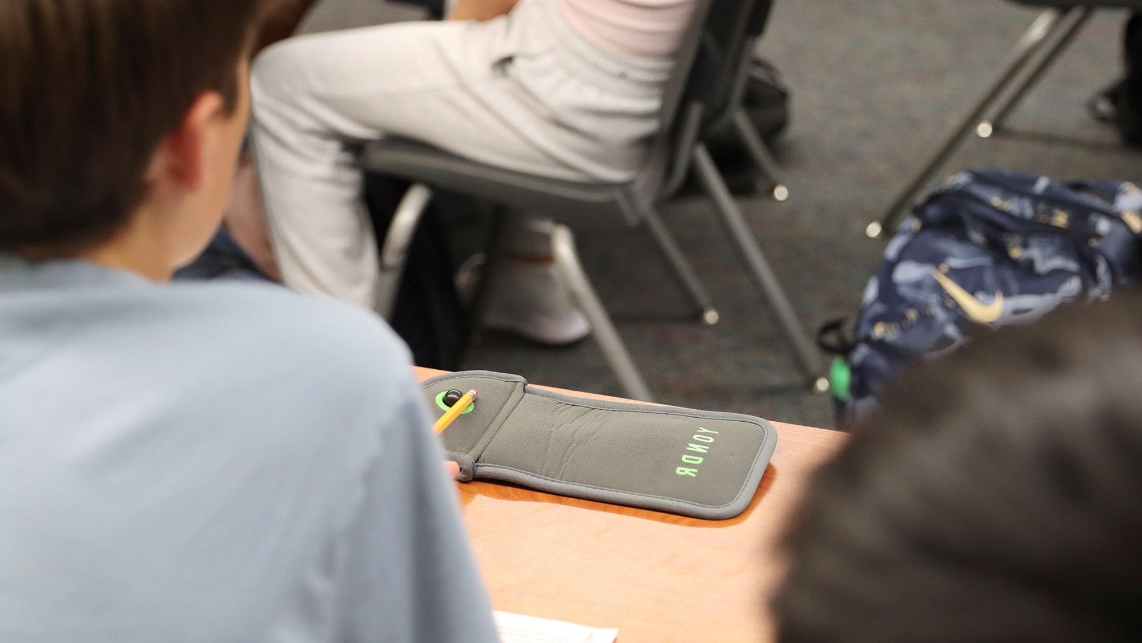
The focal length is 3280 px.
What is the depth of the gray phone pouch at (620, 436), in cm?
301.3
